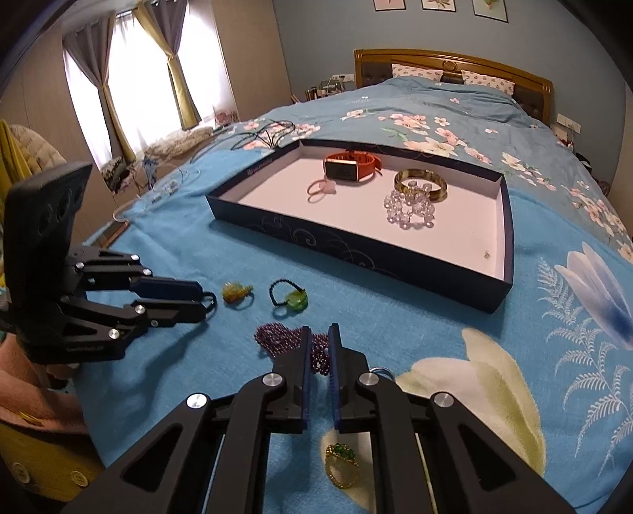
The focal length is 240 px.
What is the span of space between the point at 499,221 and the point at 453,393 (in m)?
0.176

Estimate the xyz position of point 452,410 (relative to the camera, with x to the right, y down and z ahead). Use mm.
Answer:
(42, 43, 58)

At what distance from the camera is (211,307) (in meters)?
0.174

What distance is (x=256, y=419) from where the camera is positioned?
0.060m

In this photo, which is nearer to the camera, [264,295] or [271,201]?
[264,295]

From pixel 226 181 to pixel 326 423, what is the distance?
0.880ft

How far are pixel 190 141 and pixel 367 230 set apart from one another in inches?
88.62

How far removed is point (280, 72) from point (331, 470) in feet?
10.384

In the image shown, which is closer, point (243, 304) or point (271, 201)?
point (243, 304)

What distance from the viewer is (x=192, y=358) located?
5.78 inches

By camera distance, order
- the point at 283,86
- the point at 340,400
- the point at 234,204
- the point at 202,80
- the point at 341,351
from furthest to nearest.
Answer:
the point at 283,86, the point at 202,80, the point at 234,204, the point at 341,351, the point at 340,400

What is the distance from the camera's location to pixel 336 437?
105 mm

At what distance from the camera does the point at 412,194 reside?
0.227 metres

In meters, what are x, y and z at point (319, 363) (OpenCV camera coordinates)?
(0.001, 0.050, 0.128)

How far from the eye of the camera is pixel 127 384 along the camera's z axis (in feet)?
0.434

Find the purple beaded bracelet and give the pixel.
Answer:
[293, 344]

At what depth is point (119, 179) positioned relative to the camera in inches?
54.57

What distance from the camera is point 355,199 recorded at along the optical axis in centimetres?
24.4
